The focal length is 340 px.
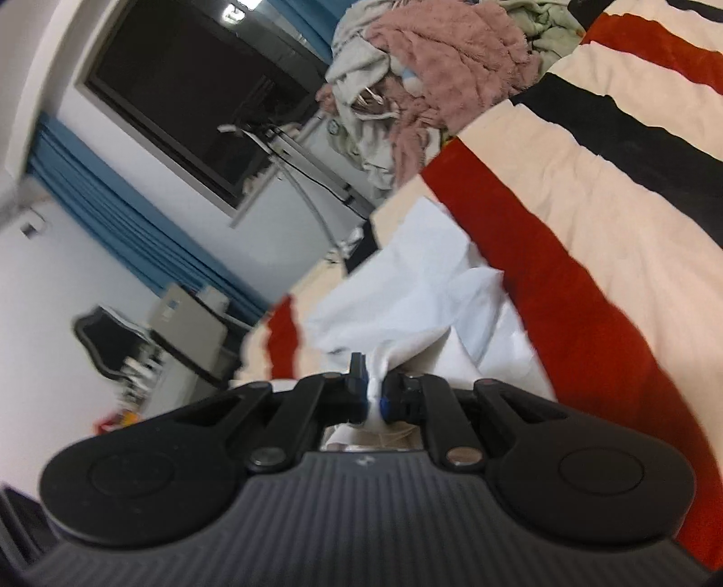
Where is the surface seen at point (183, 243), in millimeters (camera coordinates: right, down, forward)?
(-1089, -220, 1774)

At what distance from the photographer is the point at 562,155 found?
32.0cm

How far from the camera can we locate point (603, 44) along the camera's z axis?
317mm

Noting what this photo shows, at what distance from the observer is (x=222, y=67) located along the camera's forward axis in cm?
141.4

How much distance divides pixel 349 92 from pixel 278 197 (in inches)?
34.36

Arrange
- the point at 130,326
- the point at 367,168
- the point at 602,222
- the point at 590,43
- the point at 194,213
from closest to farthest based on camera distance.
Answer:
the point at 602,222 → the point at 590,43 → the point at 367,168 → the point at 130,326 → the point at 194,213

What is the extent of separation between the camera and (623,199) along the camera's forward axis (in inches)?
9.38

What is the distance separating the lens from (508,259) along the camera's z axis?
30.5 centimetres

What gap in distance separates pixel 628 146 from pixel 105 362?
1.979 m

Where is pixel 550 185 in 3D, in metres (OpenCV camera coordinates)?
(0.198, -0.103, 0.315)

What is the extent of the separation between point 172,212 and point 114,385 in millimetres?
1050

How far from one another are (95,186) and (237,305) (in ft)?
3.945

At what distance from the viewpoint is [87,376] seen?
1177 mm

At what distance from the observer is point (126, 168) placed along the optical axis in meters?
1.546

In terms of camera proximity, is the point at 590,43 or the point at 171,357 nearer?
the point at 590,43

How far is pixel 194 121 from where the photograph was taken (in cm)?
155.6

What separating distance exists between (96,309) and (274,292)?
44.54 inches

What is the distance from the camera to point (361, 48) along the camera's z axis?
0.916 metres

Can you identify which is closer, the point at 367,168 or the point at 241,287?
the point at 367,168

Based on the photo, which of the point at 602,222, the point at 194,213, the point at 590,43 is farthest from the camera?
the point at 194,213

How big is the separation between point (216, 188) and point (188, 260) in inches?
17.95

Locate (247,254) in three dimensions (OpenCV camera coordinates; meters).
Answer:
(-0.717, -0.152, 1.926)

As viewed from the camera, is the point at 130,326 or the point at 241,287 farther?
the point at 241,287
